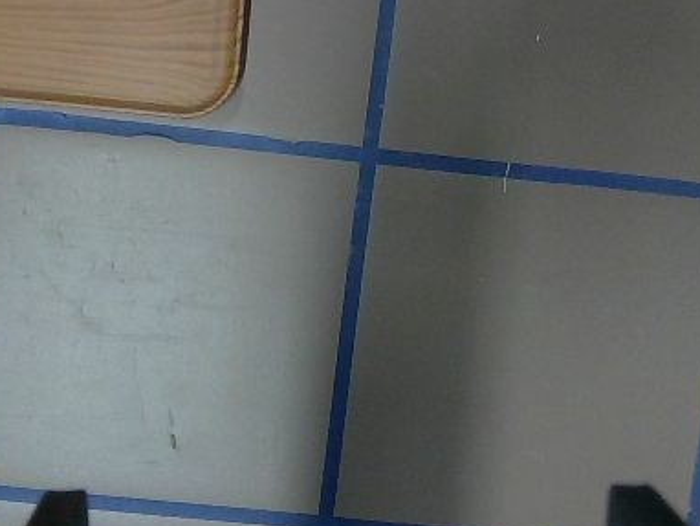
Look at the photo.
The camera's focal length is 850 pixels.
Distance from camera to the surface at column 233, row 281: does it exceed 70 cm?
Nope.
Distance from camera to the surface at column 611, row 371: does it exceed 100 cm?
Nope.
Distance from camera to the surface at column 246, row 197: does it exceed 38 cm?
Yep.
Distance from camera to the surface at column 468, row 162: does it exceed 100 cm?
Nope.
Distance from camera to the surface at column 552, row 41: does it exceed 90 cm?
Nope.
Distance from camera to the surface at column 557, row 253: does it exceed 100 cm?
Nope.
